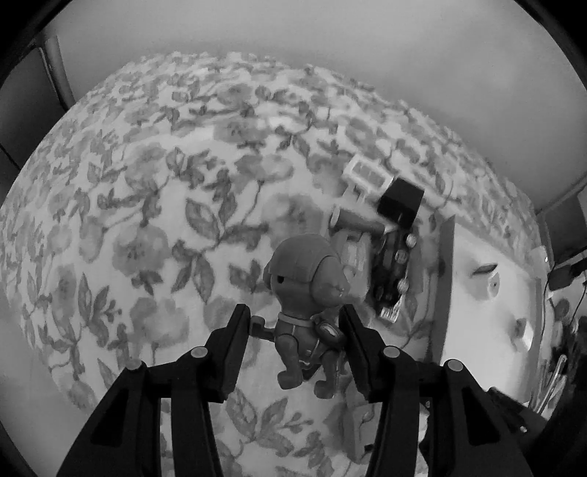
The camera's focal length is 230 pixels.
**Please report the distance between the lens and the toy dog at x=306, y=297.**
Close to 94 millimetres.

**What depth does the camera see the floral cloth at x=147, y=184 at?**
Its depth is about 219 millimetres.

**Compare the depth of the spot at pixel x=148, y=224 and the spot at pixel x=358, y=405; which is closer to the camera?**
the spot at pixel x=358, y=405

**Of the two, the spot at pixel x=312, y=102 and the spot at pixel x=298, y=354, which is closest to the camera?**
The spot at pixel x=298, y=354 is closest.

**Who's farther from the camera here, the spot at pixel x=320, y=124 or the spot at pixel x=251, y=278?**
It's the spot at pixel x=320, y=124.

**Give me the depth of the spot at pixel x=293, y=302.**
Its depth is about 97 millimetres.

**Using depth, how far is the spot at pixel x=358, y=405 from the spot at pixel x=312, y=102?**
Straight line: 400 millimetres.

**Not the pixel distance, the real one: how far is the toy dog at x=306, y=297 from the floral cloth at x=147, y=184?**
Looks like 240 millimetres.

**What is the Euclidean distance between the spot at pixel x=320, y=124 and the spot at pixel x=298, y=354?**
293 millimetres

